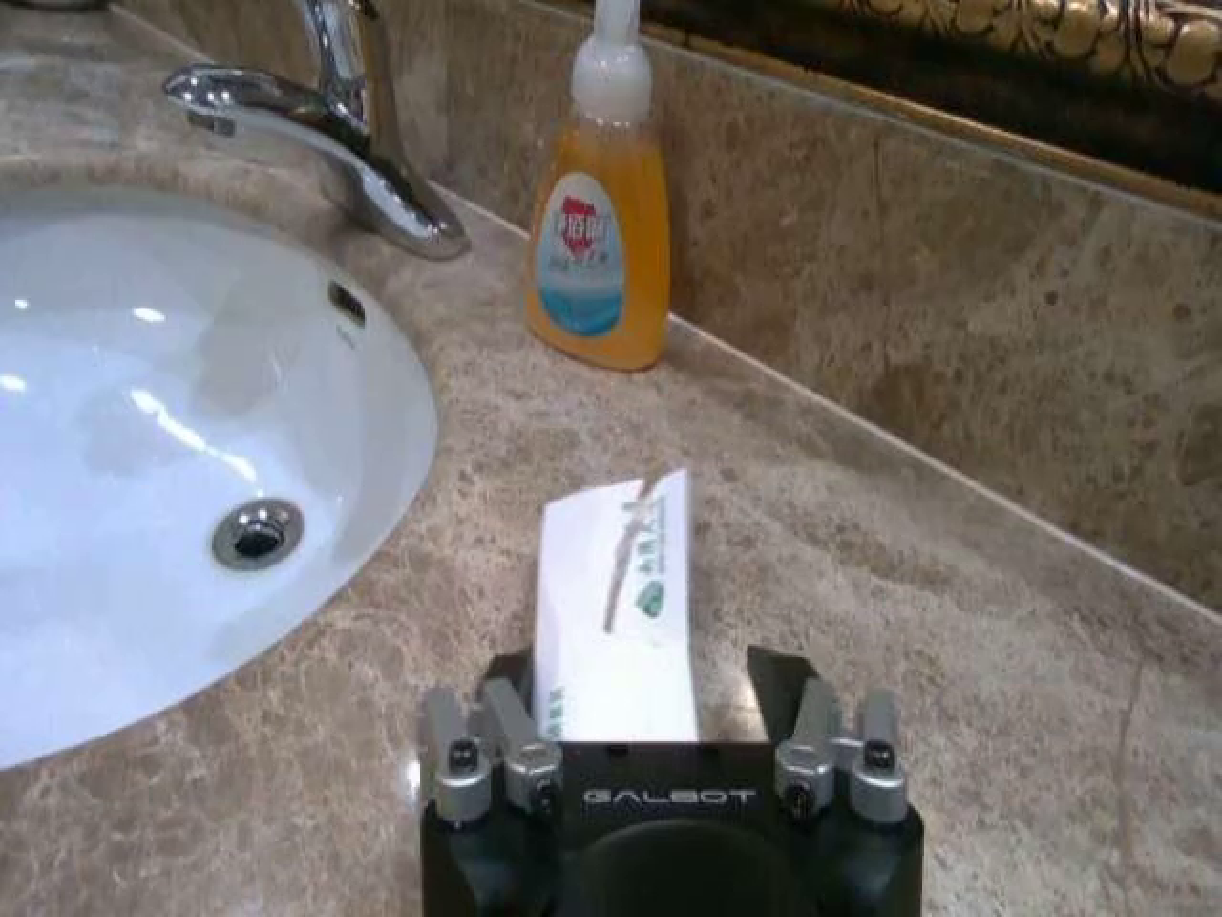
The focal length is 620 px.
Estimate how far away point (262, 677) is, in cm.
21.3
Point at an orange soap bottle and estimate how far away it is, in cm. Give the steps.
Position in the image: (600, 237)
Opposite edges: (543, 185), (663, 185)
Span in the image = 663 − 543 = 120 px
Physical span ≈ 6.7 cm
Distance from the camera = focal length × physical span ÷ span in the image = 620 × 6.7 ÷ 120 = 34.6 cm
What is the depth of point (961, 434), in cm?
33.7
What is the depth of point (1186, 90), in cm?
24.1
